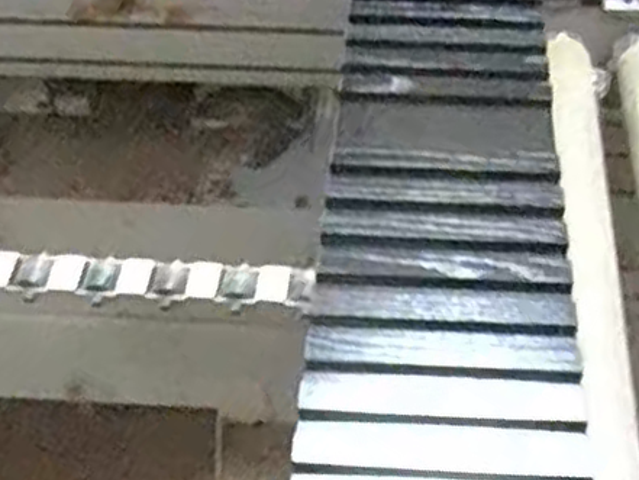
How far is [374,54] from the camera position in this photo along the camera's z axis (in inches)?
32.52

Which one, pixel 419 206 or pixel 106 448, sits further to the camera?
pixel 106 448

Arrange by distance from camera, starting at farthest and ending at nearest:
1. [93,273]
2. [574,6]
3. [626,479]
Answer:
[574,6]
[93,273]
[626,479]

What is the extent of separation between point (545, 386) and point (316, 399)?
0.474 feet

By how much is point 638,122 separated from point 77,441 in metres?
1.101

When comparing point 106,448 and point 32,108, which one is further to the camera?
point 106,448

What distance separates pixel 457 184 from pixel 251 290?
17.1 centimetres

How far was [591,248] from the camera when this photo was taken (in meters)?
0.696

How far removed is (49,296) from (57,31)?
437 millimetres

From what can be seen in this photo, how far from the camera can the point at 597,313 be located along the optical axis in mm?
647

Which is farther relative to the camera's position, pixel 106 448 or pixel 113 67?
pixel 106 448

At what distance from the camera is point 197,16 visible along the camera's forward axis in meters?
1.030

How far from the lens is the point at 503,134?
0.751m

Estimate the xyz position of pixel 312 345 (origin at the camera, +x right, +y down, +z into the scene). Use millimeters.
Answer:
(-5, 67, 612)

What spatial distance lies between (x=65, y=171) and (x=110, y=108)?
0.340 ft

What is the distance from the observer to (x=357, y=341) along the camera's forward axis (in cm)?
62.1

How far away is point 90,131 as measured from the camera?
1.289 m

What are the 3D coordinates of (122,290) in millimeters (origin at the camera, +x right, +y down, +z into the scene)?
(-140, 36, 697)

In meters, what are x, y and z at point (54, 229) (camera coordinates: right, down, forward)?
(-0.326, -0.012, 1.208)

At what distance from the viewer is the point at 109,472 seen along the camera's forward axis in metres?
1.564

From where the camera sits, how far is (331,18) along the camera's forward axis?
101.2 centimetres

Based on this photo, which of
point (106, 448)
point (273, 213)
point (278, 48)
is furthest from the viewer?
point (106, 448)

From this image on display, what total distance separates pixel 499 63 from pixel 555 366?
12.35 inches
